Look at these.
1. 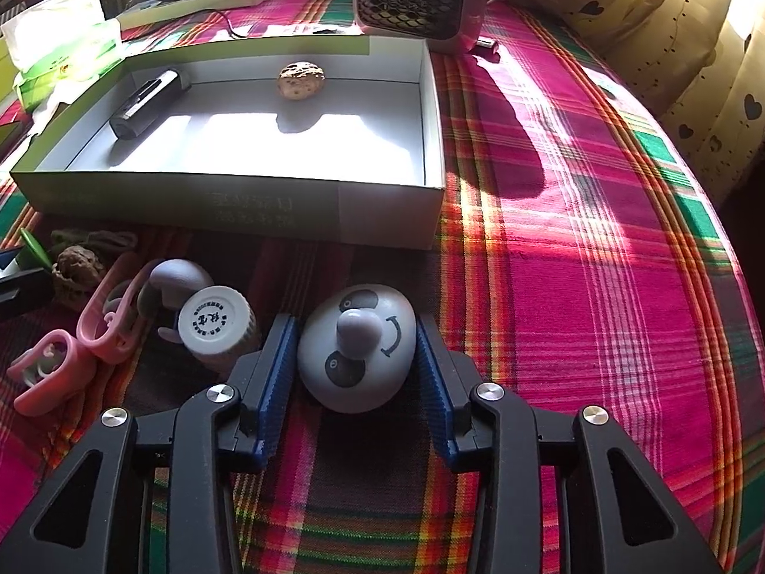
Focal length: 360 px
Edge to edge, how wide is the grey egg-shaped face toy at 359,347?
~0.036 m
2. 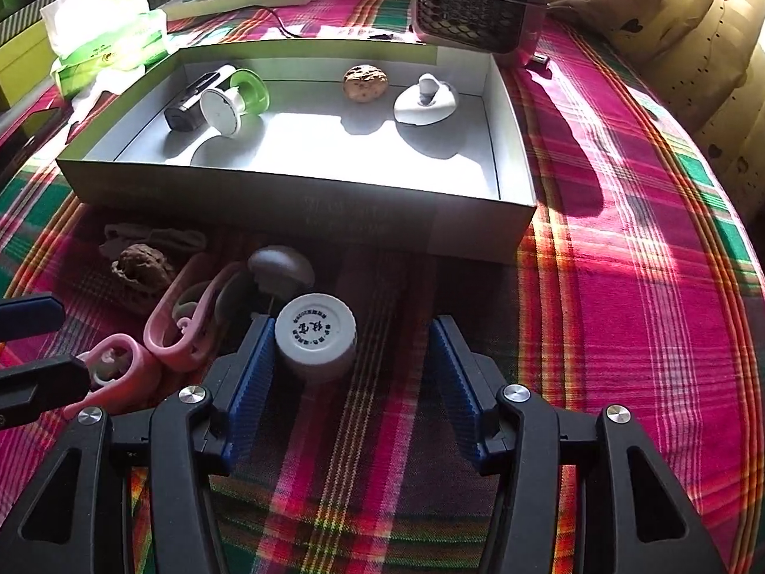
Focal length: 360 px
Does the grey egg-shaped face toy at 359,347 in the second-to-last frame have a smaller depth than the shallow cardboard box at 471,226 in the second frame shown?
yes
